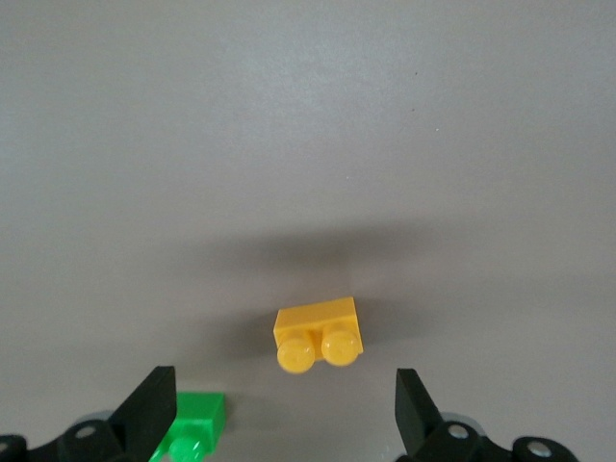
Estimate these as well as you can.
After a 6 in push forward along its pointing axis, is the end effector still shy of the block at [313, 332]?

No.

teleop check: sideways distance from claw to the block at [313, 332]?

Right 0.5 in.

